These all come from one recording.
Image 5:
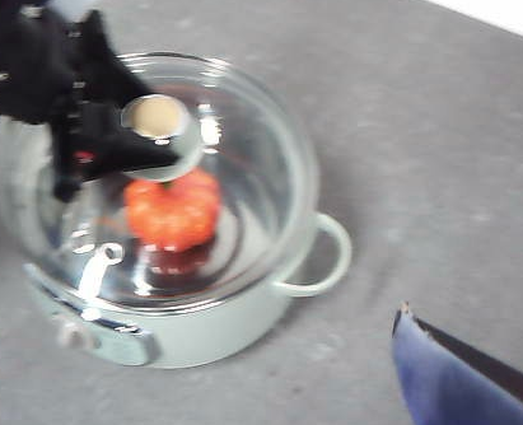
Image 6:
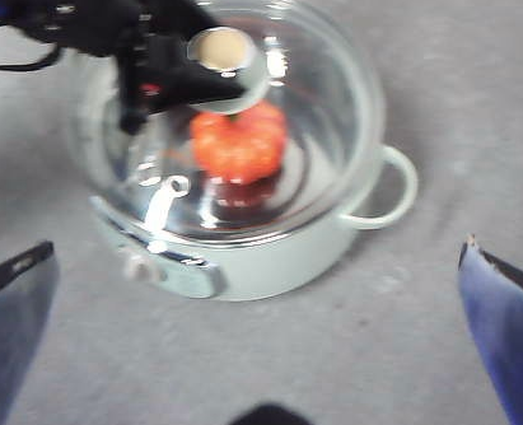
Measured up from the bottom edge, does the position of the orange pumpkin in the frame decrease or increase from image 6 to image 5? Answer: Decrease
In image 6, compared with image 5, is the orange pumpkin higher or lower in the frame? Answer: Higher
